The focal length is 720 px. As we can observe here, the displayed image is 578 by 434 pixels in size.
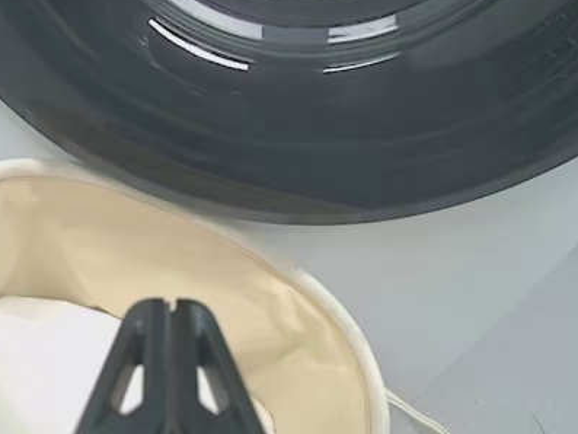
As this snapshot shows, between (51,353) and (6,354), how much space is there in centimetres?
3.5

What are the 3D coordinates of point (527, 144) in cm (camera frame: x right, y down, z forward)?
(13.5, -4.0, 42.3)

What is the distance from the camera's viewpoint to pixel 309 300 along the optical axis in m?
0.50

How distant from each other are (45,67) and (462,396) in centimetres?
56.5

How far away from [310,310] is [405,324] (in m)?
0.12

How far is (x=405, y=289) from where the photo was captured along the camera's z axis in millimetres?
562

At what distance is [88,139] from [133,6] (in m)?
0.08

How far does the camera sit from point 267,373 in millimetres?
525

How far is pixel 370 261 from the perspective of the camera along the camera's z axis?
542mm

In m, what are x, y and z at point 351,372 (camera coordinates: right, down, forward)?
(0.041, 0.100, 0.464)

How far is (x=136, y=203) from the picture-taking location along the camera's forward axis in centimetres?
48.9

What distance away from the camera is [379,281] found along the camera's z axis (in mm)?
555

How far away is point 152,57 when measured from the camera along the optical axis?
40.6cm

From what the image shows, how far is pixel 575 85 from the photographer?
403 millimetres

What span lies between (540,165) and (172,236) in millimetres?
239

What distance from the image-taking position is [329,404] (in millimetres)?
470

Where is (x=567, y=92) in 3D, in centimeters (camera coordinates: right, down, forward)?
(14.9, -6.6, 40.6)
